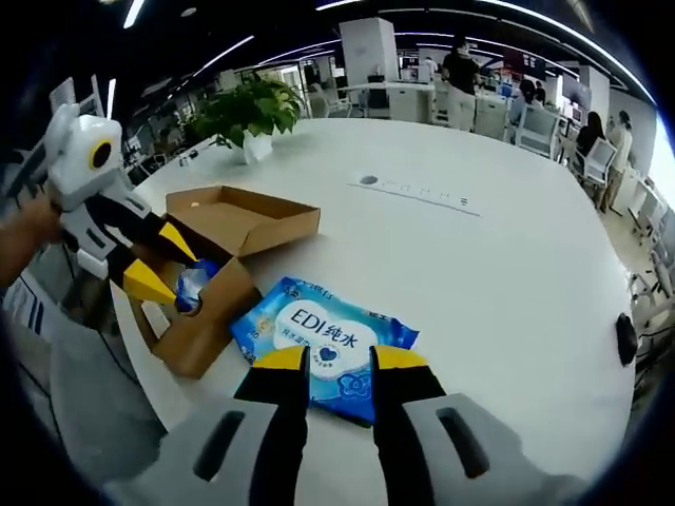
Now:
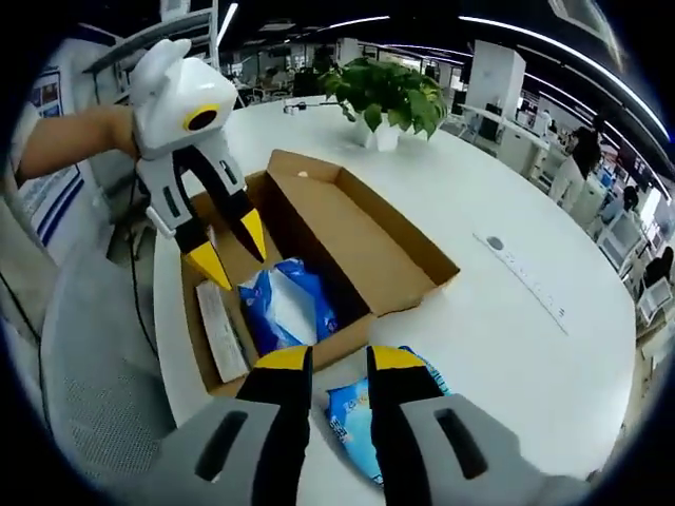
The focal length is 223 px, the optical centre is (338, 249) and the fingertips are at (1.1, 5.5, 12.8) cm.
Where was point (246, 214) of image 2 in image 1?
[162, 228]
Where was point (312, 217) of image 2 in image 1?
[208, 230]
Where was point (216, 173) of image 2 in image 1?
[125, 207]
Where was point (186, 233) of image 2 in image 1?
[115, 258]
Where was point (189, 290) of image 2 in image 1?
[137, 311]
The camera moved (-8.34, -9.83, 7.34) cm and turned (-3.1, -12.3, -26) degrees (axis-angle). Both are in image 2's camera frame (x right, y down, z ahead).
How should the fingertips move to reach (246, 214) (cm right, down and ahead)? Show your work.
In image 1: (162, 228)
Lens distortion: too large to triangulate
Estimated depth ≈ 18.6 cm
Right of the camera ≈ -8.3 cm
Down from the camera ≈ -3.1 cm
Offset = (right, down, depth) - fingertips = (-8.3, -3.1, 18.6) - (1.1, 5.5, 12.8) = (-9.4, -8.6, 5.8) cm
Would closing now pinch that exact spot? no
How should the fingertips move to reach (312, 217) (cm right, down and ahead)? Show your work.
In image 1: (208, 230)
Lens distortion: too large to triangulate
Estimated depth ≈ 27.0 cm
Right of the camera = (x - centre x) × depth / focal length = (312 - 338) × 27.0 / 223 = -3.1 cm
Down from the camera = (y - centre y) × depth / focal length = (217 - 249) × 27.0 / 223 = -3.9 cm
Offset = (right, down, depth) - fingertips = (-3.1, -3.9, 27.0) - (1.1, 5.5, 12.8) = (-4.2, -9.4, 14.2) cm
Would closing now pinch that exact spot? no
